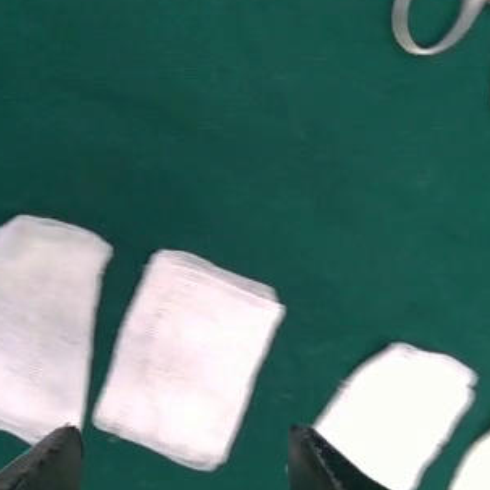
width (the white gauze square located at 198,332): 49 mm
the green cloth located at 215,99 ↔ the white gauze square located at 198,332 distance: 73 mm
